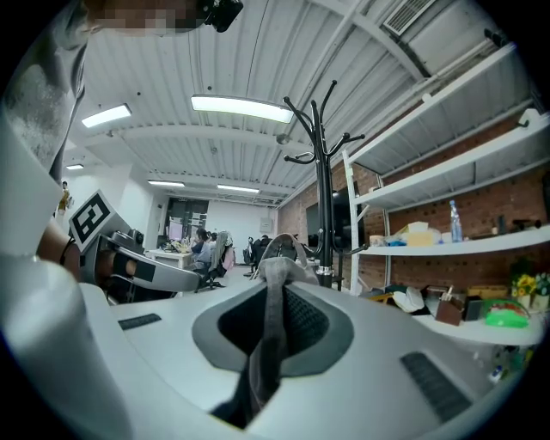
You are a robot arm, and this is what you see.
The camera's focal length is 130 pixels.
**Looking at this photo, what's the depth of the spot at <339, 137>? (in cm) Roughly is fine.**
~193 cm

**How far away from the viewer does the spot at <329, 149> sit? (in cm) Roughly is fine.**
~230 cm

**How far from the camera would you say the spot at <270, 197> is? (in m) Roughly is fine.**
~4.60 m

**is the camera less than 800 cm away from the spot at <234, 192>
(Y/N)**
Y

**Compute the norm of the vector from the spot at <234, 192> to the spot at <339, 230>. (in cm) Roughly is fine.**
~385 cm

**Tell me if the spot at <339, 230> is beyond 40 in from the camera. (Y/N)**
Y

